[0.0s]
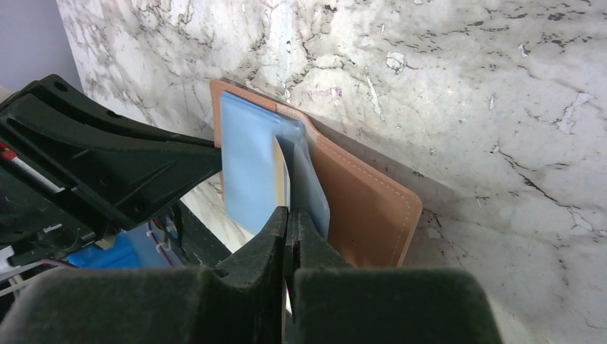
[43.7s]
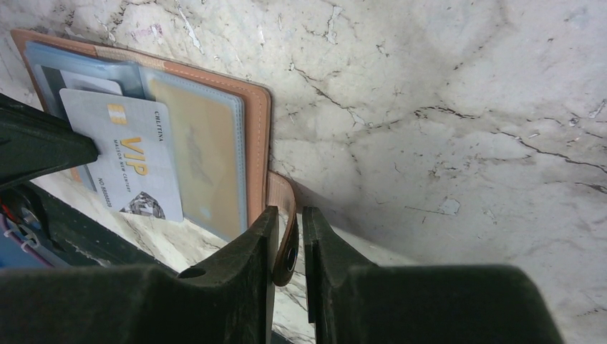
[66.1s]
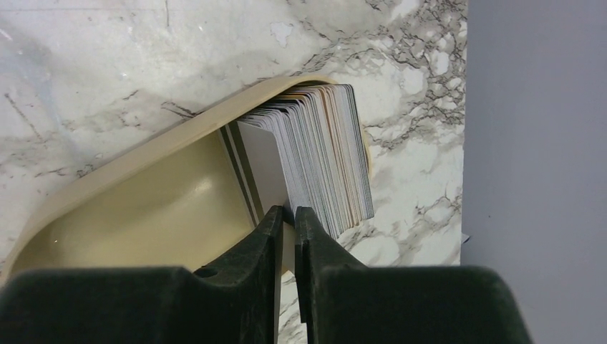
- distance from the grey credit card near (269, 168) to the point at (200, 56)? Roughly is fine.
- 3 inches
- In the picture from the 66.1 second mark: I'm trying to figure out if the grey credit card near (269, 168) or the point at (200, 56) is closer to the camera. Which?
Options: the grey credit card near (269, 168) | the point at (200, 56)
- the grey credit card near (269, 168)
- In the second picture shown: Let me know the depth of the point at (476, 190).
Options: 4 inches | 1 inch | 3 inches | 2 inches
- 4 inches
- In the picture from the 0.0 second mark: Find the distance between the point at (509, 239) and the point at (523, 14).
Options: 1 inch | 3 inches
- 3 inches
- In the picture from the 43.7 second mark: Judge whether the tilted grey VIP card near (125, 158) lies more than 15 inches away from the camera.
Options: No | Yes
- No
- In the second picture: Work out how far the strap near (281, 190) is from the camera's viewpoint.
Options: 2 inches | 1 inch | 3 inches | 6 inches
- 6 inches
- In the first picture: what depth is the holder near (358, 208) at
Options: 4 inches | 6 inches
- 6 inches
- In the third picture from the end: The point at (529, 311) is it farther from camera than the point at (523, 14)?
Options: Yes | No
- Yes
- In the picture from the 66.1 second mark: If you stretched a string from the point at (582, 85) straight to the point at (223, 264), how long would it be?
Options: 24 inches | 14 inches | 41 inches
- 14 inches
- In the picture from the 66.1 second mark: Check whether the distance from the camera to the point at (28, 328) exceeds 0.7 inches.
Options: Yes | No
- Yes
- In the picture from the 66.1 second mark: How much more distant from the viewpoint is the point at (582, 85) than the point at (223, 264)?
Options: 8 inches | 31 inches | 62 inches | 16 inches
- 8 inches
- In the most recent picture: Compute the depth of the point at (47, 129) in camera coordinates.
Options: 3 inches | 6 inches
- 6 inches
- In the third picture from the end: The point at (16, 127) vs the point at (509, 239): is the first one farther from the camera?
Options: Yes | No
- Yes
